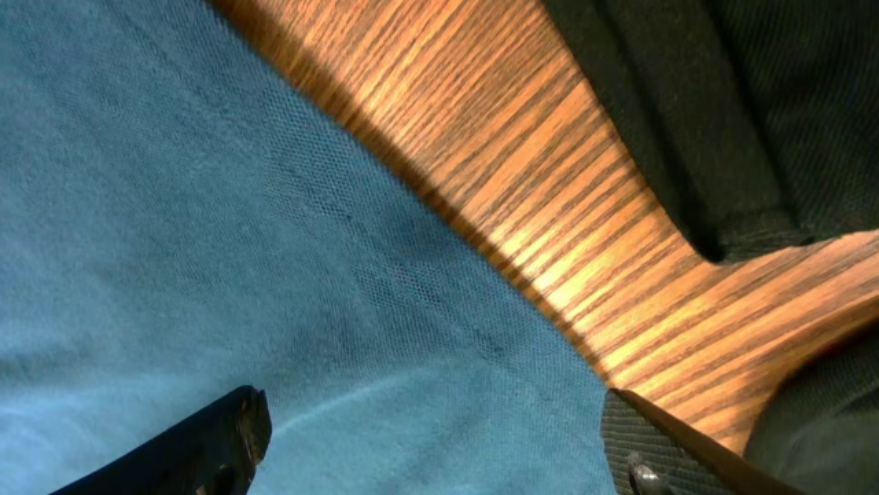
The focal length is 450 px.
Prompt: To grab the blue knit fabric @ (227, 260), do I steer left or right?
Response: Aligning the TCP with the blue knit fabric requires a shift to the left.

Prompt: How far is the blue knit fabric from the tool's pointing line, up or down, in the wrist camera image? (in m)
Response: For the arm to point straight at the blue knit fabric, its up/down shift in the gripper's own frame is 0.013 meters up.

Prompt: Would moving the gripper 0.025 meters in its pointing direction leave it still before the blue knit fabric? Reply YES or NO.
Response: YES

